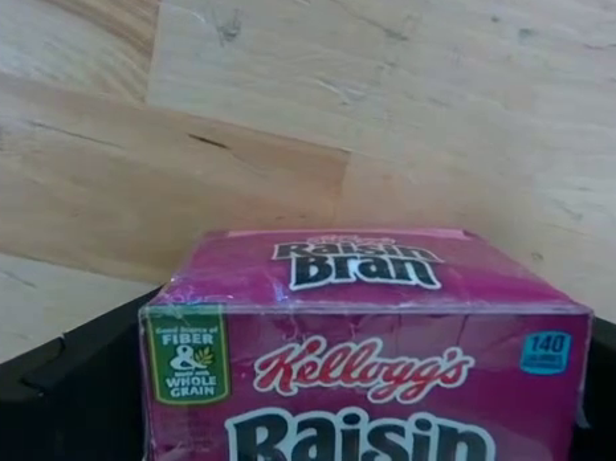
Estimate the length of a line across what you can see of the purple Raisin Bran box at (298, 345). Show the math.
Actual span ≈ 7.0 cm
Endpoints: (141, 345), (588, 345)
Span in pixels = 588 − 141 = 447 px
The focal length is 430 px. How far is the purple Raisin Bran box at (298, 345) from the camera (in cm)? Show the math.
Depth = focal length × actual span / span in pixels = 430 × 7.0 / 447 = 6.7 cm
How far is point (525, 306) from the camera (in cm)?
6.6
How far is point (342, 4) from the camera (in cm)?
9.2
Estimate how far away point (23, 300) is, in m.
0.110
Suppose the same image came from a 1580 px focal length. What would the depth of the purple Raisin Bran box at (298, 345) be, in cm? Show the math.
Depth = focal length × actual span / span in pixels = 1580 × 7.0 / 447 = 24.7 cm
